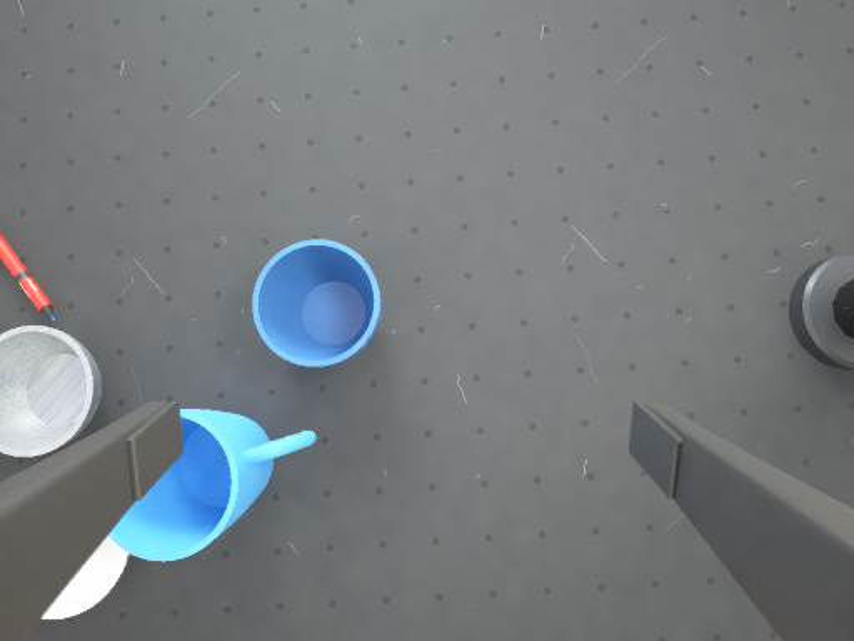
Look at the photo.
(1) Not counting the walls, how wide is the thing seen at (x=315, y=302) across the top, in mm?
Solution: 80mm
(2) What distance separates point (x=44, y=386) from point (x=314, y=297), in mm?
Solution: 224mm
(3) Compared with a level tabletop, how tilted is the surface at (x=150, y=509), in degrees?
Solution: 85 degrees
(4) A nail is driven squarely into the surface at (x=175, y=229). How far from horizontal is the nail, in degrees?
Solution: 90 degrees
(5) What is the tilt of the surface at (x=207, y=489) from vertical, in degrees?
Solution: 90 degrees
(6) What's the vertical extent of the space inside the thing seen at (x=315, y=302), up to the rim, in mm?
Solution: 62mm
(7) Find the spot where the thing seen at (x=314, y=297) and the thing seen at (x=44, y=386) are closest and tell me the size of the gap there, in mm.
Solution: 132mm
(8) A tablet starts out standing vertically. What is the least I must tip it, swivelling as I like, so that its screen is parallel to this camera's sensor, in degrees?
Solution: 84 degrees
